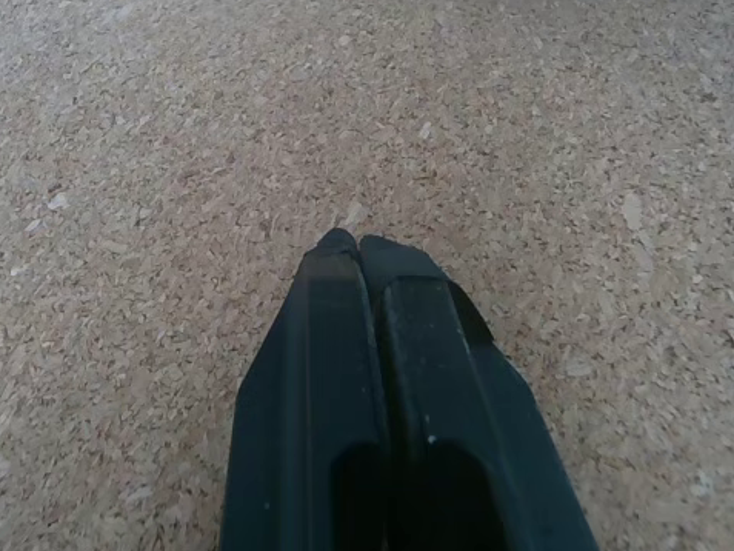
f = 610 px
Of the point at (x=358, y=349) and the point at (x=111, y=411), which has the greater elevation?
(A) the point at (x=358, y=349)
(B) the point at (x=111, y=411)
A
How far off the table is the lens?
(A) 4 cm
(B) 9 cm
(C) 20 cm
B
